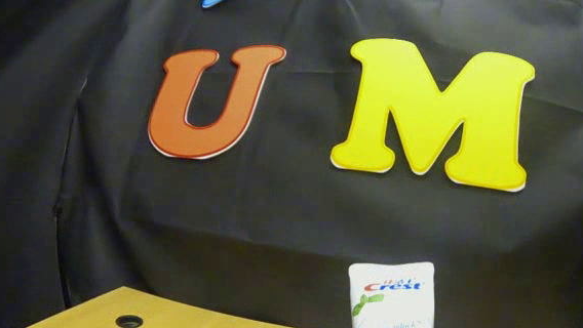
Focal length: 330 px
Which is the far one, the spot at x=498, y=55 or the spot at x=507, y=269? Answer in a sentence.

Depth comparison of the spot at x=498, y=55 and the spot at x=507, y=269: the farther is the spot at x=498, y=55.

How far is the spot at x=234, y=37 located from the spot at x=498, y=55? Answer in a sentence.

Measured in 3D, the distance from the spot at x=234, y=37 to the spot at x=498, y=55 is 533 millimeters.

depth of the spot at x=507, y=237
Answer in a sentence.

From where the picture was taken, the spot at x=507, y=237 is about 443 millimeters away.

